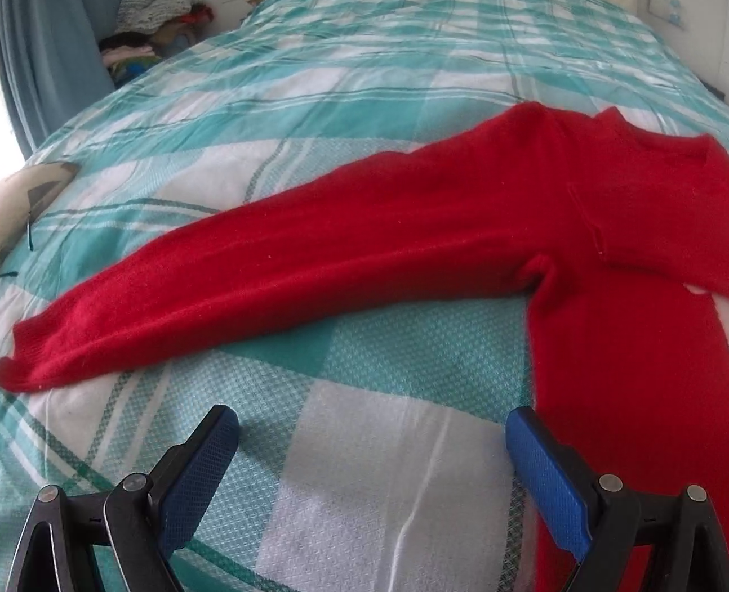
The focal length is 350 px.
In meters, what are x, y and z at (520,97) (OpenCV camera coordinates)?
(0.132, -0.172, 0.241)

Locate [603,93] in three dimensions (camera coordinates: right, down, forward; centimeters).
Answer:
(25.8, -22.7, 26.6)

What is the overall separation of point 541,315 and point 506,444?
0.052 metres

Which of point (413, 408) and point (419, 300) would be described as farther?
point (419, 300)

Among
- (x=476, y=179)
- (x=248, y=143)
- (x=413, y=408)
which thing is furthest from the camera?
(x=248, y=143)

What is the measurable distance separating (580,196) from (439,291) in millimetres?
108

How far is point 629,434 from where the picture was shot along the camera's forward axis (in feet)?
0.282

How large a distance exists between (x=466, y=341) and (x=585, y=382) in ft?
0.155

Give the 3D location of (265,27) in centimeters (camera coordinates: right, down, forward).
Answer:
(-34.3, -92.8, 89.5)

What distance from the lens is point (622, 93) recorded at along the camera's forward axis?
264mm

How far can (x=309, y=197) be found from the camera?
0.187m

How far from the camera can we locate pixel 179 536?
6.0 centimetres

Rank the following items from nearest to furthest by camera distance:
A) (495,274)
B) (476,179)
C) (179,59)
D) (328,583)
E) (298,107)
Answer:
(328,583) < (495,274) < (476,179) < (298,107) < (179,59)

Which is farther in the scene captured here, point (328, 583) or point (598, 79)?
point (598, 79)

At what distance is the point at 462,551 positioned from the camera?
0.076 m

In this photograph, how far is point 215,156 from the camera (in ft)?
0.773

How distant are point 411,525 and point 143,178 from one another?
0.307m

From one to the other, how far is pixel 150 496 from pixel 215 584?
0.053m

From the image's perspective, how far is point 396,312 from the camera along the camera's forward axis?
13.3 cm

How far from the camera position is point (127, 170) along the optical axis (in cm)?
26.8

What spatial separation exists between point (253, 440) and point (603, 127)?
31.2cm

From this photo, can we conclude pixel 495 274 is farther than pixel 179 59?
No

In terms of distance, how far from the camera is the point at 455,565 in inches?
2.88
